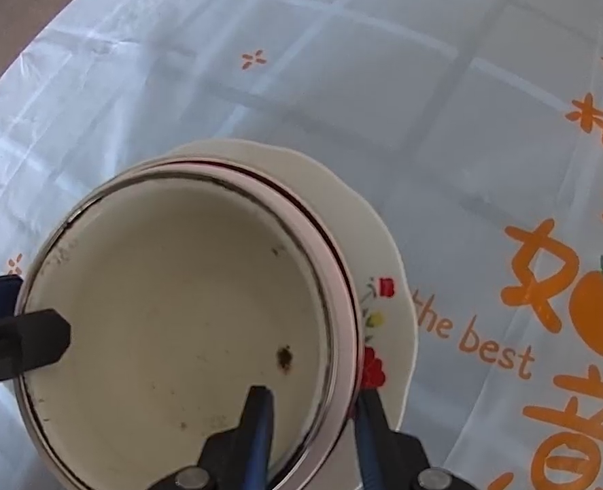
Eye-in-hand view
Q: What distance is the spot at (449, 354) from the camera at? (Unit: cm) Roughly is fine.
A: Maybe 19 centimeters.
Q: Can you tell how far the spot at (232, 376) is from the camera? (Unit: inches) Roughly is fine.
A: That's 6 inches.
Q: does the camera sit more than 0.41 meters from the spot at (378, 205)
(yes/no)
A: no
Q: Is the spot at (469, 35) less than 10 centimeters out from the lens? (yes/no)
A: no
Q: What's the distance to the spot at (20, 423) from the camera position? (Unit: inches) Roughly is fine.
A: I'd estimate 8 inches.
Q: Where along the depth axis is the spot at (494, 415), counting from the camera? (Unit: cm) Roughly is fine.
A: That's 17 centimeters.
